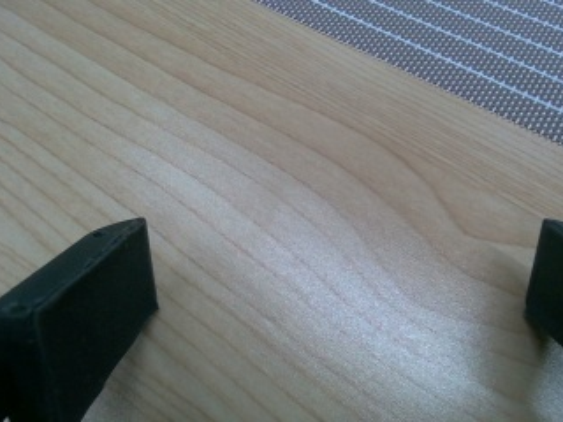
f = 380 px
**Question:** Can you tell how far pixel x=417, y=204 is from the camera? Round it. Tell me briefly.
**Answer:** About 4 inches.

**Question:** How far is pixel x=417, y=204 away from pixel x=375, y=71? Round it. Tell me briefly.
**Answer:** About 2 inches.

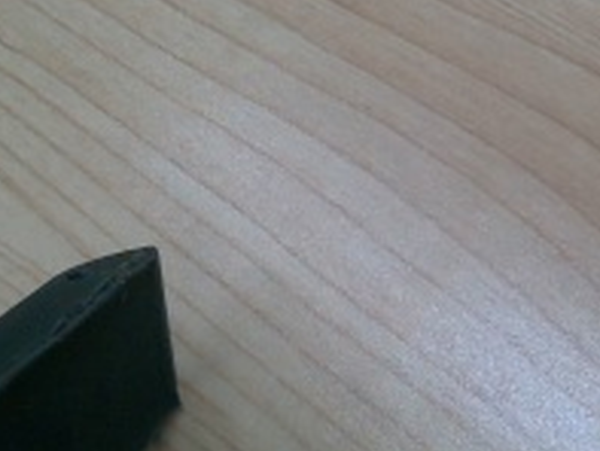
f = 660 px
**Question:** Can you tell how far pixel x=373, y=227 is from the camera? Round it. Tell me briefly.
**Answer:** About 4 inches.

**Question:** How far is pixel x=397, y=120 away from pixel x=458, y=370? Round it. Tell me briefly.
**Answer:** About 2 inches.

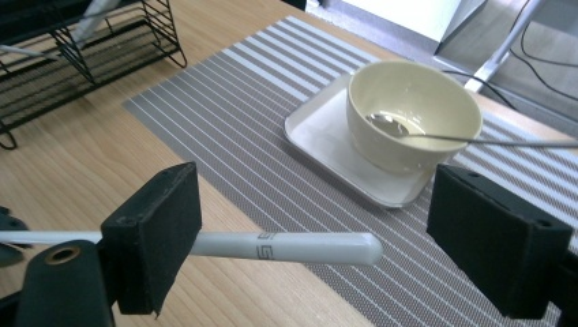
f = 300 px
**Question:** Can you tell how far pixel x=378, y=270 is from the camera? Round it. Tell me briefly.
**Answer:** About 9 inches.

**Question:** How far is pixel x=48, y=41 away from pixel x=329, y=117? Round it. Tell me briefly.
**Answer:** About 15 inches.

